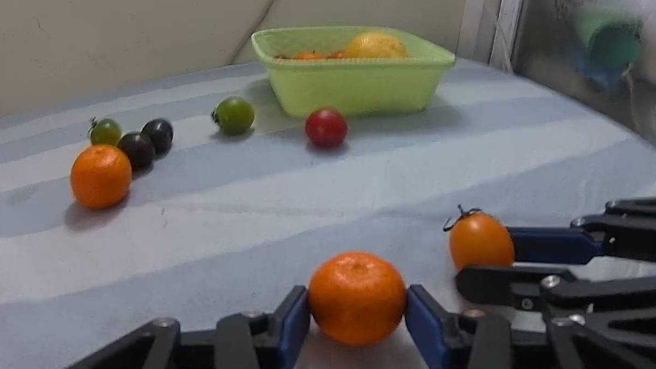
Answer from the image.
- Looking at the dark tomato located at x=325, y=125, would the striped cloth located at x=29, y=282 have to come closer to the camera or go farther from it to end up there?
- Farther.
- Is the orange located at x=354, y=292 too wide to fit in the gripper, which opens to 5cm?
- No.
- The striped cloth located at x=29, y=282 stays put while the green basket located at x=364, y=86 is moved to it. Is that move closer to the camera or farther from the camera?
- Closer.
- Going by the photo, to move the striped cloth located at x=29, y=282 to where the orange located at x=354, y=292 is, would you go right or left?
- Right.
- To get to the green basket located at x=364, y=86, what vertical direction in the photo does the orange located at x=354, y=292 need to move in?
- Up.
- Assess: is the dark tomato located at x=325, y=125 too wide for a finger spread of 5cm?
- No.
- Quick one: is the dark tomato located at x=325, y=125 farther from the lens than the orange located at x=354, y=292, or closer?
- Farther.
